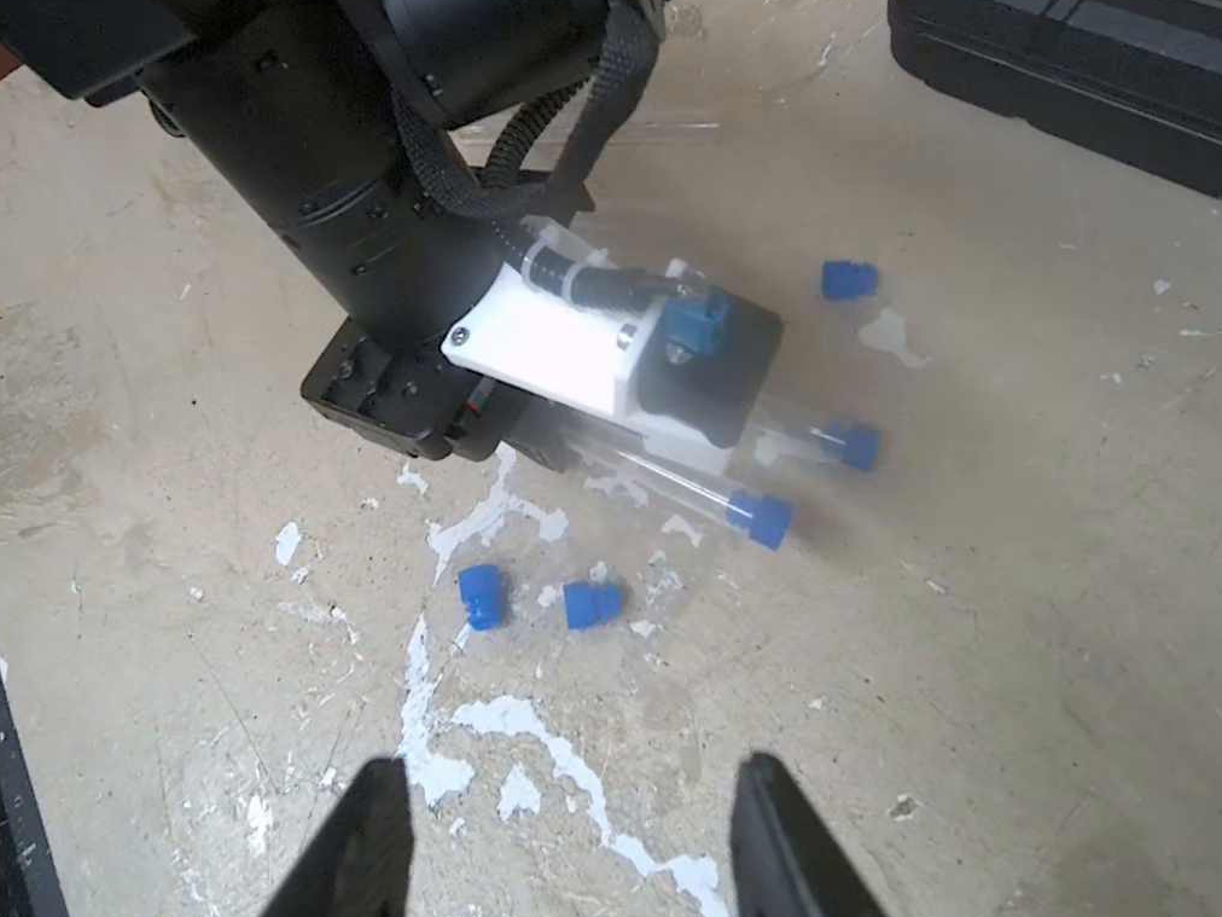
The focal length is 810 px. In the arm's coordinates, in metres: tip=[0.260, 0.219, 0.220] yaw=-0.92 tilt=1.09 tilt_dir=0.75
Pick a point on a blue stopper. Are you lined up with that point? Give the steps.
Blue stopper: at (757, 511)
Where the gripper would land if lowered straight down: (681, 905)
Gap right in the image: about 0.039 m
Gap up in the image: about 0.117 m
Image right, in the arm's axes = (cos(yaw), sin(yaw)) = (cos(-0.92), sin(-0.92)) = (0.606, -0.796)
Image up, in the arm's axes = (-sin(yaw), cos(yaw)) = (0.796, 0.606)
Move = gap right * image right + gap up * image up = 0.039 * (0.606, -0.796) + 0.117 * (0.796, 0.606) = (0.117, 0.040) m
Goal = tip + move = (0.260, 0.219) + (0.117, 0.040) = (0.377, 0.259) m
Distance to move = sqrt(0.117^2 + 0.040^2) = 0.124 m
Lined up (within 0.02 m)? 0.124 >= 0.02, so no
